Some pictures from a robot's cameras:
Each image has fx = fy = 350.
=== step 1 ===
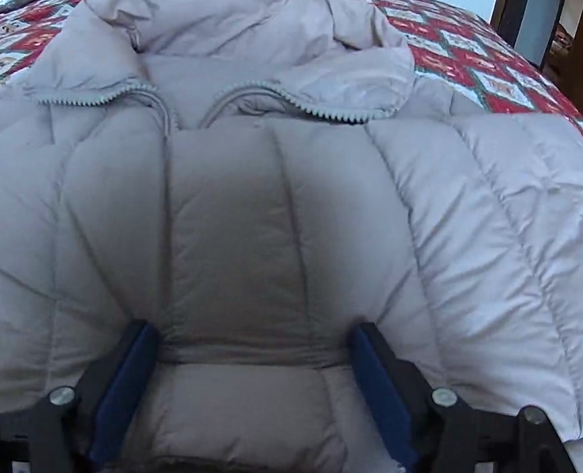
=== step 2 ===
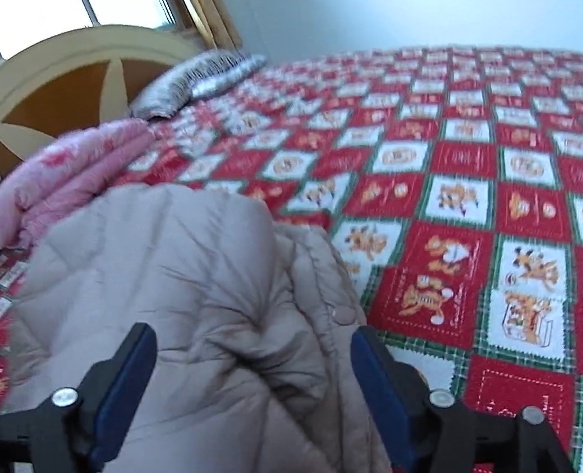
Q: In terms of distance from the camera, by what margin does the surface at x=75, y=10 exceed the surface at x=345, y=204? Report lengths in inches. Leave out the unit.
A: 28.5
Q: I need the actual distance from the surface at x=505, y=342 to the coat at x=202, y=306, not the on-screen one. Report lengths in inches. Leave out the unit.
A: 9.2
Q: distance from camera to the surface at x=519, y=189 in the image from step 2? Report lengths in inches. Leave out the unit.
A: 14.2
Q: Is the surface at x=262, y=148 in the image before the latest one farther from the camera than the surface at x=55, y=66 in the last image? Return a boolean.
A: false
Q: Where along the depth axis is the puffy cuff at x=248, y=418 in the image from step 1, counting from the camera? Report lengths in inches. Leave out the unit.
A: 3.2
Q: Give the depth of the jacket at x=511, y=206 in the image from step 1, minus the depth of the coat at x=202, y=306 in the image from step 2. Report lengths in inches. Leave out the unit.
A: -2.0
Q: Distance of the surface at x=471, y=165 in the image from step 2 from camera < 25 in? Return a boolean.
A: true
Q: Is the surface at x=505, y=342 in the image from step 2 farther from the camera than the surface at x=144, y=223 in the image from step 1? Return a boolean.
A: true
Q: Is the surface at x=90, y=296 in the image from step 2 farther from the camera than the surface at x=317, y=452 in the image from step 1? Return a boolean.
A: true
